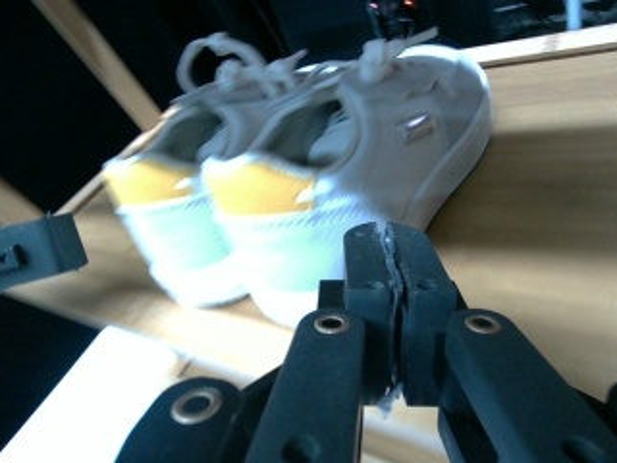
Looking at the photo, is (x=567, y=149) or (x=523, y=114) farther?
(x=523, y=114)

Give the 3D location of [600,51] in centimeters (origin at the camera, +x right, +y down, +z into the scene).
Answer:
(14.8, -9.2, 19.9)

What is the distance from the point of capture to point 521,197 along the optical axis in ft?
0.522

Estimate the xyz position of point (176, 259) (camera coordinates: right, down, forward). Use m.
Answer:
(-0.052, 0.011, 0.173)

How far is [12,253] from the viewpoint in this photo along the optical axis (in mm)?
166

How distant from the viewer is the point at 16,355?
1003 millimetres

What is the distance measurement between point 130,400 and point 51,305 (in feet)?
0.751

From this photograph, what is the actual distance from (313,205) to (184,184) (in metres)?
0.060

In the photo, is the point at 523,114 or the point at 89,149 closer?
the point at 523,114

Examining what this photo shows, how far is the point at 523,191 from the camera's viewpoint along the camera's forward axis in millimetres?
160

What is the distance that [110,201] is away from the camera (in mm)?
326

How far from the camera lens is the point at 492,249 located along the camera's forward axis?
14.9cm

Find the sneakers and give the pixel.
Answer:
[351, 164]

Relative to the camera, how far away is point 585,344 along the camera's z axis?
0.113 m

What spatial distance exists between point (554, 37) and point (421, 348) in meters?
0.229

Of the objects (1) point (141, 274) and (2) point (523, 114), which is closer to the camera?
(2) point (523, 114)

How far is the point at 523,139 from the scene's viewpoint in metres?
0.181

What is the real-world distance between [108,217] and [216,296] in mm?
166
